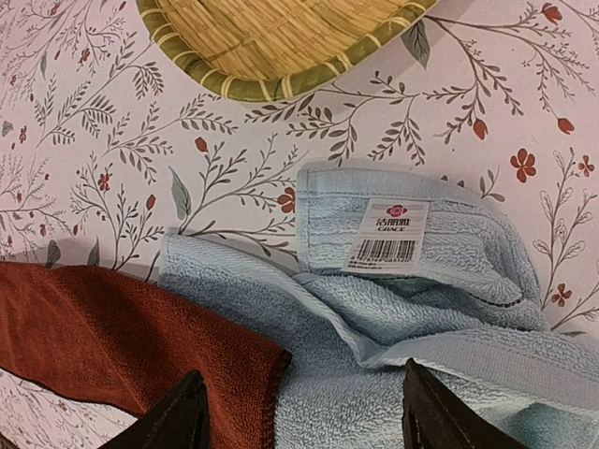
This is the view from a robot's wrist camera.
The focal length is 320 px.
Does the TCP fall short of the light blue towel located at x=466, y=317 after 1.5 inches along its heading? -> no
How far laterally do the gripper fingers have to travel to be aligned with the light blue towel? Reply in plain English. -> About 2.7 inches to the right, I think.
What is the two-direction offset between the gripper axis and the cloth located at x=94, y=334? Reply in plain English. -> You'd move 5.3 inches to the left and 1.9 inches down.
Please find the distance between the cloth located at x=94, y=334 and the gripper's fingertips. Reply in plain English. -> Close to 6.1 inches.
